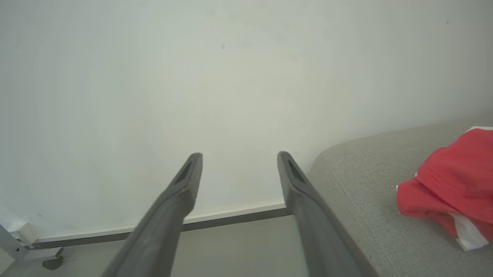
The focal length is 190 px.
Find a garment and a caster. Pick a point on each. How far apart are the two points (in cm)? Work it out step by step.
Garment: at (445, 195), depth ≈ 18.3 cm
Caster: at (52, 264), depth ≈ 66.0 cm
Difference in the image plane ≈ 100.0 cm
Depth difference = 66.0 - 18.3 = 47.7 cm
Total distance = √(difference in the image plane² + depth difference²) = √(100.0² + 47.7²) = 110.8 cm
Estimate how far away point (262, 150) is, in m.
0.55
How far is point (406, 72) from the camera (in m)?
0.45
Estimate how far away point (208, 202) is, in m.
0.64
